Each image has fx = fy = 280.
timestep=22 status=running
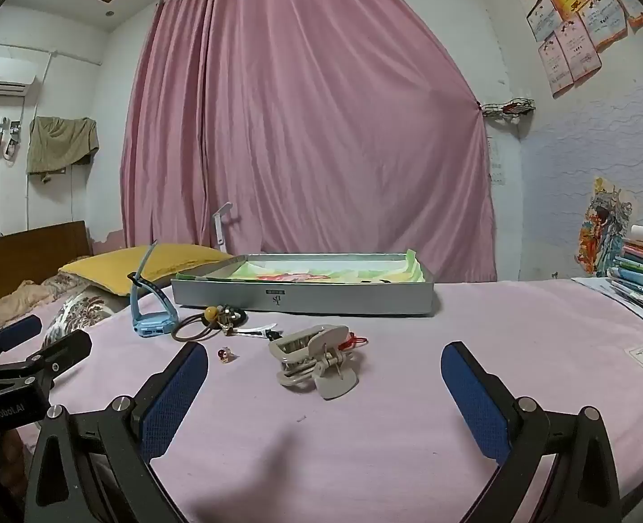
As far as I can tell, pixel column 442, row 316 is 11.5 inches from the camera.
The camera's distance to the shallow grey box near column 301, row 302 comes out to 12.3 inches.
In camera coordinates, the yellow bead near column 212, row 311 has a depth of 11.3 inches.
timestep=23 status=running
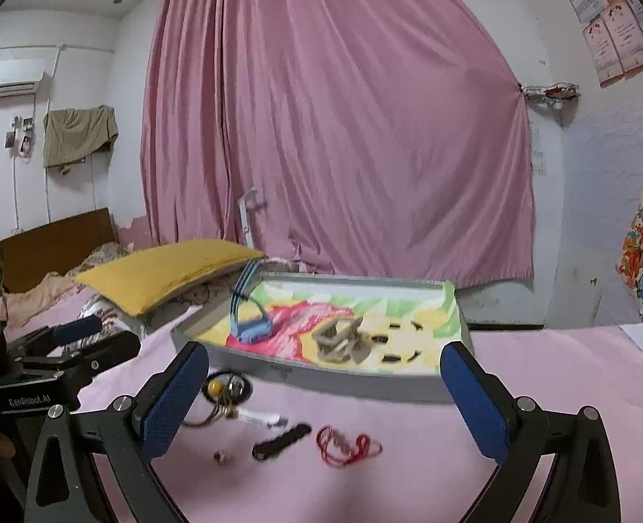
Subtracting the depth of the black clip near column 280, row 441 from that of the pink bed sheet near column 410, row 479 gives -1.7 inches.
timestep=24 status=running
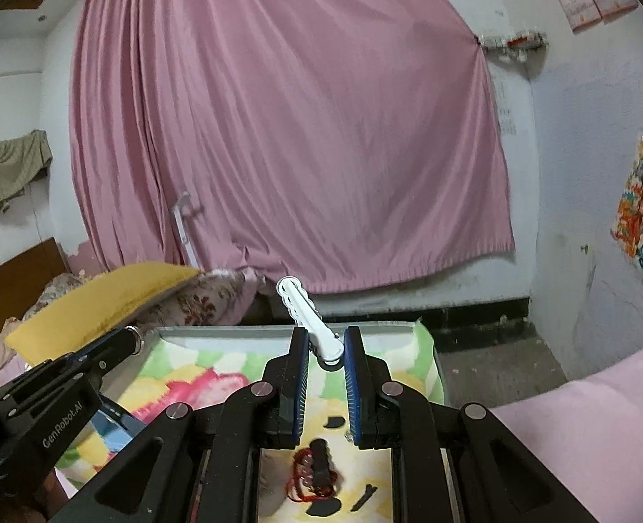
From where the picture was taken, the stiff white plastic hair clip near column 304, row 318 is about 5.3 inches away.
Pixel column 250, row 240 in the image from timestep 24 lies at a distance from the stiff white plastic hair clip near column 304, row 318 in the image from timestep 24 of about 48.3 inches.
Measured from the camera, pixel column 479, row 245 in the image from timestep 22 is 51.4 inches away.
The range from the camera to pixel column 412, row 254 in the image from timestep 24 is 46.2 inches.
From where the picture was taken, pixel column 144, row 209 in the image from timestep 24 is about 51.1 inches away.
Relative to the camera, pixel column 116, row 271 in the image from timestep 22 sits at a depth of 23.2 inches.
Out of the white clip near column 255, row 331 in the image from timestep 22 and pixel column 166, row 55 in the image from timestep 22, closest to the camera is the white clip near column 255, row 331 in the image from timestep 22.
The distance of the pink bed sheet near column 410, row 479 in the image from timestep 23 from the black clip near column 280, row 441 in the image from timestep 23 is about 4.3 inches.
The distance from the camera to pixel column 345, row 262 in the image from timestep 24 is 49.7 inches.
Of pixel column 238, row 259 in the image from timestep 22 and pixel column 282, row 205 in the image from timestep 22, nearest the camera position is pixel column 238, row 259 in the image from timestep 22.
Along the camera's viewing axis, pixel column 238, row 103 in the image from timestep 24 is 40.9 inches out.
